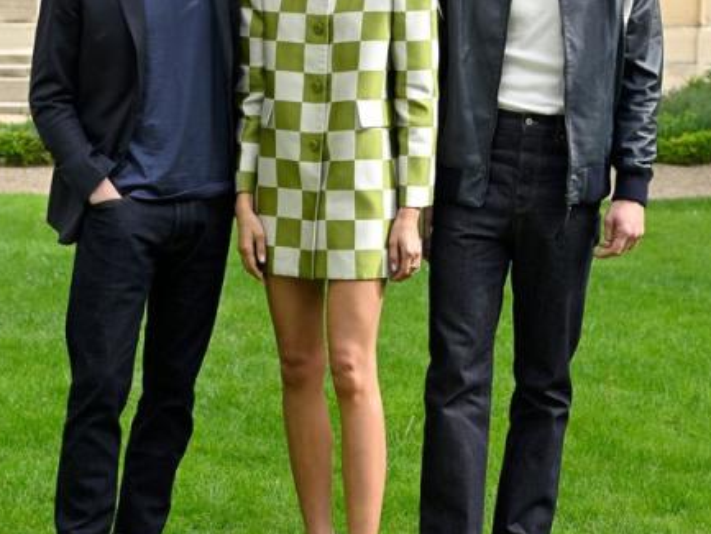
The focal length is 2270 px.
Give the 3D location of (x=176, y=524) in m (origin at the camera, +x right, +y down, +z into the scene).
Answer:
(-0.46, 0.67, 5.89)

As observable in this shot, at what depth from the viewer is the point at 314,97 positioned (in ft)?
15.7

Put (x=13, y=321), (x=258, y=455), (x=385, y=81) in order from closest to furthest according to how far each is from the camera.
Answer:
(x=385, y=81) < (x=258, y=455) < (x=13, y=321)

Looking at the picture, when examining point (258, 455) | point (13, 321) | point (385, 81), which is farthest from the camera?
point (13, 321)

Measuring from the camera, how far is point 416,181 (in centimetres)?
481

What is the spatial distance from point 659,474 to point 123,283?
2185 millimetres

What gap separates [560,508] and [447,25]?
1707 mm

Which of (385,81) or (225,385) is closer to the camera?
(385,81)

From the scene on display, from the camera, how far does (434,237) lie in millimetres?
5077

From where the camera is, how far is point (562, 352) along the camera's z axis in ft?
17.0

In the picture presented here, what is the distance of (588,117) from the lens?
4.99 m

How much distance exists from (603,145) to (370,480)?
0.90m

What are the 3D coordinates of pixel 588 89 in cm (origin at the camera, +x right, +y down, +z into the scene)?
(51, -39, 498)

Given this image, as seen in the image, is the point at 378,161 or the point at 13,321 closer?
the point at 378,161

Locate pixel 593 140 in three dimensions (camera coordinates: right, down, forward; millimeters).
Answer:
(524, -278, 4992)

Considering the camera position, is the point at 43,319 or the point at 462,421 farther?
the point at 43,319

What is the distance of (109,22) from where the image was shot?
489cm

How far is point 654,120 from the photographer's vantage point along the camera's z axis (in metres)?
5.15

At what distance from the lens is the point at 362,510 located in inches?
193

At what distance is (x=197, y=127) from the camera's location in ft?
16.2

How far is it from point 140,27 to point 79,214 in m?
0.43

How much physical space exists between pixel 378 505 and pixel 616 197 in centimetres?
88

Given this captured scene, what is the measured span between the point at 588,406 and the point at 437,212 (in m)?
2.60
